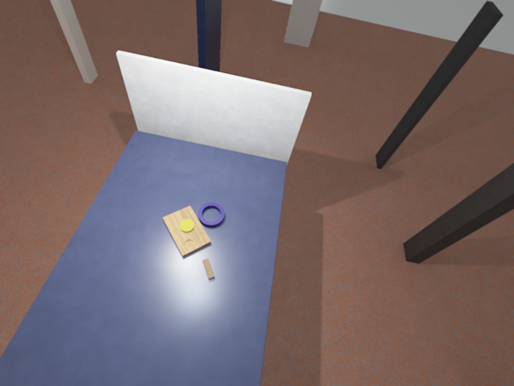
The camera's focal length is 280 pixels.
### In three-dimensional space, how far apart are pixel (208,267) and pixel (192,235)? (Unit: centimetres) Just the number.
14.2

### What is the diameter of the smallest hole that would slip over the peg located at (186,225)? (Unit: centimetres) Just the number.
5.2

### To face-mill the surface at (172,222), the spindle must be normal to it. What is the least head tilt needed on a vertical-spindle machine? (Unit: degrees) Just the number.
0

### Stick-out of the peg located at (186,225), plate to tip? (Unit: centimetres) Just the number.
1.1

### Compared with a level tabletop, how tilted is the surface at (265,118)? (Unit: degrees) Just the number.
90

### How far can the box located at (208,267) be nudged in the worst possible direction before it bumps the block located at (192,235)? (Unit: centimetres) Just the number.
4.8

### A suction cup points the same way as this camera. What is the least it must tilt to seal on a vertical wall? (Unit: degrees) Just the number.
55

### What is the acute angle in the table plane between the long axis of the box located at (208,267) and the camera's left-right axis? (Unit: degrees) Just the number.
66

